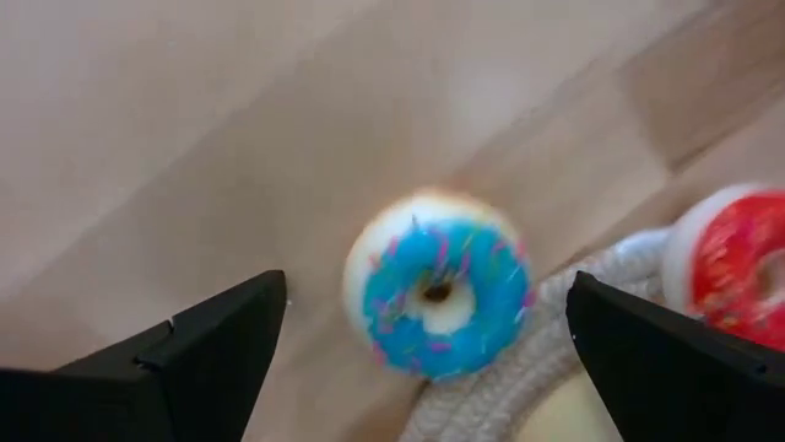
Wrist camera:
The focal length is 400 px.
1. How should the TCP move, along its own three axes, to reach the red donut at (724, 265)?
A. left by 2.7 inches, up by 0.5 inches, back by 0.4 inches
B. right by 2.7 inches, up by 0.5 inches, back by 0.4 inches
B. right by 2.7 inches, up by 0.5 inches, back by 0.4 inches
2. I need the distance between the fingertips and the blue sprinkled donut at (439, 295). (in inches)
0.1 inches
